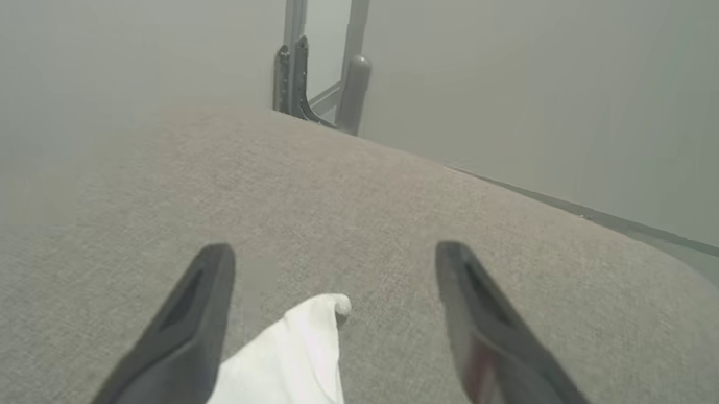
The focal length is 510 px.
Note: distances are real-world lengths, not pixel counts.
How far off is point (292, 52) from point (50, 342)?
2.851 ft

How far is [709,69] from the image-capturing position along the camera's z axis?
73.9cm

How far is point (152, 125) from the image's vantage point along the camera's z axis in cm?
40.5

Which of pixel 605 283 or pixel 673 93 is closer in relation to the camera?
pixel 605 283

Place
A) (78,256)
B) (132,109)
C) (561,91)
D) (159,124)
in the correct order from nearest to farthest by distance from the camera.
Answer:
1. (78,256)
2. (159,124)
3. (132,109)
4. (561,91)

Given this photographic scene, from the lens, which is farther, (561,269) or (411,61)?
(411,61)

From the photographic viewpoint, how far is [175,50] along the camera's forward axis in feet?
2.465

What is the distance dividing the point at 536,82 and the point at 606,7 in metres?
0.143

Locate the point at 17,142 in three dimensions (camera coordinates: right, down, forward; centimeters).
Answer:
(-40.3, -7.1, 58.5)

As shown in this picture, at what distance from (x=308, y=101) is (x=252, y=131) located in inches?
28.21

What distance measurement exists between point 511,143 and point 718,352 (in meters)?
0.655

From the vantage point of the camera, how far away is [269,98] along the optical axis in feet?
3.319

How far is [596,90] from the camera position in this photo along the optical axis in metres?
0.810

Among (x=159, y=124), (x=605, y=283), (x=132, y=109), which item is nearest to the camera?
(x=605, y=283)

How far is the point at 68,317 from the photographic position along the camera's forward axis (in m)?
0.226

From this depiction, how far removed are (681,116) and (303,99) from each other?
691 millimetres

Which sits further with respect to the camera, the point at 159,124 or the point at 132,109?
the point at 132,109

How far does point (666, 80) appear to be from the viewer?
766mm

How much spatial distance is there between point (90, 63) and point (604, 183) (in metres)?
0.805

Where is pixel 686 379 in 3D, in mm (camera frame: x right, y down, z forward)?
(170, 92, 263)

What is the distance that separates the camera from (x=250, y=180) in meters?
0.353

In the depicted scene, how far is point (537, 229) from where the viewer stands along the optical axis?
14.49 inches

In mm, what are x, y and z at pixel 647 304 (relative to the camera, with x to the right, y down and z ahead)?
(175, 62, 312)
